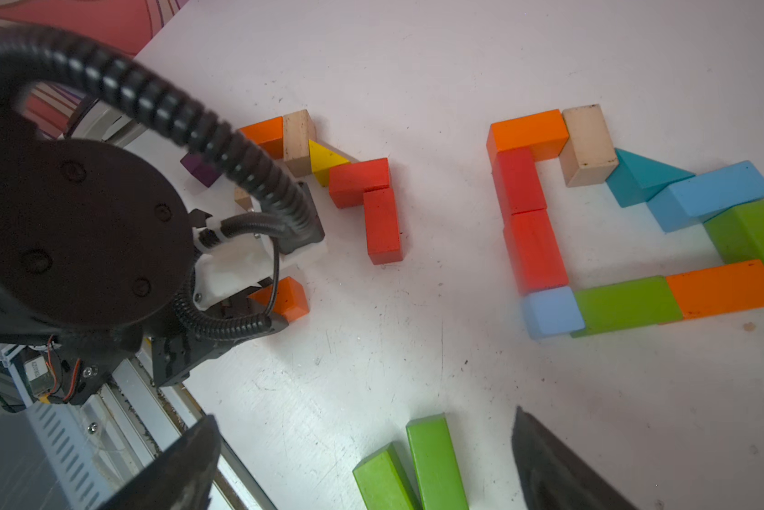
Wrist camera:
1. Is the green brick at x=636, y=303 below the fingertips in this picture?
no
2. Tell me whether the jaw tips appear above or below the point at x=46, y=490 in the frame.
above
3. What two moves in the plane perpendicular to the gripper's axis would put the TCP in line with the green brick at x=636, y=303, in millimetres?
191 right, then 39 down
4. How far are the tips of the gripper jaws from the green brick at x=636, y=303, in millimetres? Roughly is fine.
231
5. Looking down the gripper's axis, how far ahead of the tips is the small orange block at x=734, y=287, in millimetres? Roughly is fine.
123
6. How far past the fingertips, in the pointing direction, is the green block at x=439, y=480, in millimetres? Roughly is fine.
64
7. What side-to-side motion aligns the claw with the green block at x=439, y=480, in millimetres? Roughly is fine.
47 right
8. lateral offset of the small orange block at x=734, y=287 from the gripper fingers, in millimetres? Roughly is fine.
255 right
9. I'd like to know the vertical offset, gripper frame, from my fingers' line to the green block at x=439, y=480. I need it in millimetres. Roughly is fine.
137 down
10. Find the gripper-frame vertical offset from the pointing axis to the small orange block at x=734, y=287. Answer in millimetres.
27 down
